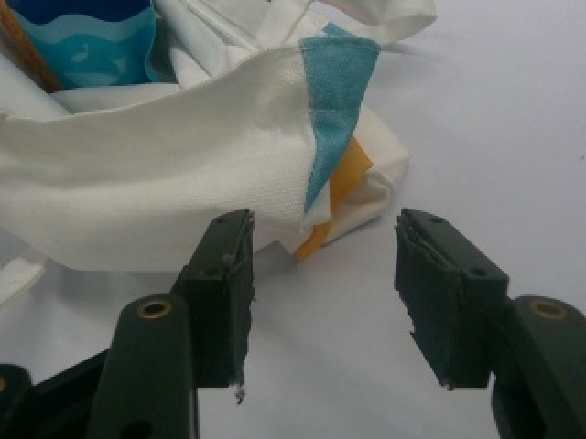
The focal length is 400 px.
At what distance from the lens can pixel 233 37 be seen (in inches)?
8.79

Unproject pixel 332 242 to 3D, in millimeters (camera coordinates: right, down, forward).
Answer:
(19, 11, 190)

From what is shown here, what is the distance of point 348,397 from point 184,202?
9.3 cm

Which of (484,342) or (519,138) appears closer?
(484,342)

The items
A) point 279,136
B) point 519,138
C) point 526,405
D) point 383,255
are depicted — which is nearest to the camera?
point 526,405

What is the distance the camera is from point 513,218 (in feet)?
0.62

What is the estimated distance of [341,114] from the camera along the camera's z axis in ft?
0.45

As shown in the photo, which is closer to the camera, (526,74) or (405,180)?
(405,180)

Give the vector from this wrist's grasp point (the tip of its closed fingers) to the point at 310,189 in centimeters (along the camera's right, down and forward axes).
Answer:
(-0.3, -1.6, 1.9)

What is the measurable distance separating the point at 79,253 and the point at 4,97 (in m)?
0.11

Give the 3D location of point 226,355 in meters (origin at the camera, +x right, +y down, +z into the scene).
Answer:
(-0.013, 0.026, 0.076)

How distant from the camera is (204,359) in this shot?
0.08 metres

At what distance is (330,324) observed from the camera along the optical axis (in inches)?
6.52

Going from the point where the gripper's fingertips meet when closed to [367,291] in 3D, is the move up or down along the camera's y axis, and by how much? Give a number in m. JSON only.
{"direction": "down", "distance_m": 0.025}

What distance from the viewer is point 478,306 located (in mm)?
72

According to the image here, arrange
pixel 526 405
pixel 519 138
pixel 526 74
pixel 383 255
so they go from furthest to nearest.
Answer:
1. pixel 526 74
2. pixel 519 138
3. pixel 383 255
4. pixel 526 405

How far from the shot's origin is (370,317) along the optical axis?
165 mm

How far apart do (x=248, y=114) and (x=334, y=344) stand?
3.75 inches

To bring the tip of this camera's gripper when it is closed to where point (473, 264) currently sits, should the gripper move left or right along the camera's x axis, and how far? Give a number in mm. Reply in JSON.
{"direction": "right", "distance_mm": 26}

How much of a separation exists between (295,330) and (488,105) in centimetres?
18.2

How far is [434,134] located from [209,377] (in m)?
0.20

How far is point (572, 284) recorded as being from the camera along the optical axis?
6.47 inches

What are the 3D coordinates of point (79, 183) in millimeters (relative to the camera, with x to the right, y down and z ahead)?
(-77, -13, 142)

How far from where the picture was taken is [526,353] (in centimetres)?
6.0

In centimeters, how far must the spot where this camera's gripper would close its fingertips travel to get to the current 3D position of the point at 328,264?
7.3

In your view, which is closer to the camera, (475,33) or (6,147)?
(6,147)

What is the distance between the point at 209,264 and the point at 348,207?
11.4cm
